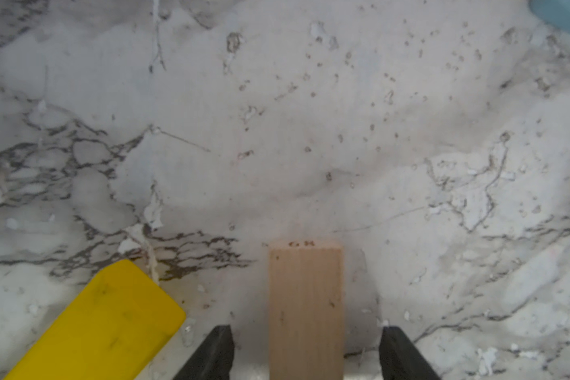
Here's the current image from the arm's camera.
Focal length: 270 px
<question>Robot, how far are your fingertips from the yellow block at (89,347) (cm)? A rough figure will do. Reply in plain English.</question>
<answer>I'd put it at 7 cm.</answer>
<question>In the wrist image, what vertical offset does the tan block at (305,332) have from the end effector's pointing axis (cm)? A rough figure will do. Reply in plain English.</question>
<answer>Just 1 cm up.</answer>
